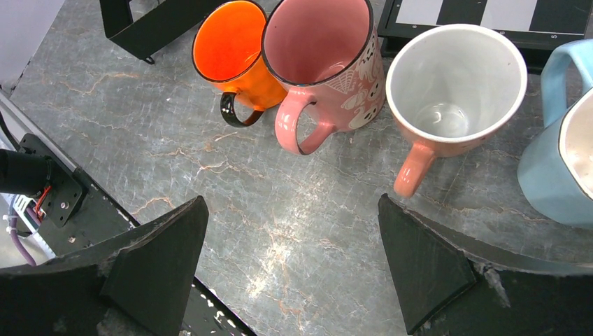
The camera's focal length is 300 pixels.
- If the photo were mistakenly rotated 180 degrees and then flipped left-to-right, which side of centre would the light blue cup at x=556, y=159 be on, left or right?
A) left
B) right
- B
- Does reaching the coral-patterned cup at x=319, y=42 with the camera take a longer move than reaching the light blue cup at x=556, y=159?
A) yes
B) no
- A
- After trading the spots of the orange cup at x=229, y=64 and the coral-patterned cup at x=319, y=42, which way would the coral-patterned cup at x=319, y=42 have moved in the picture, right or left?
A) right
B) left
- B
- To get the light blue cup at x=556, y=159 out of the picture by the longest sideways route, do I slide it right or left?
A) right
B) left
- B
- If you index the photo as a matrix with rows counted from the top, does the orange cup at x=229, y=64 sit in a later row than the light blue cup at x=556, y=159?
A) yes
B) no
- B
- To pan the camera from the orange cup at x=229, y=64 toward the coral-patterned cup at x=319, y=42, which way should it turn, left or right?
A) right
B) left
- A
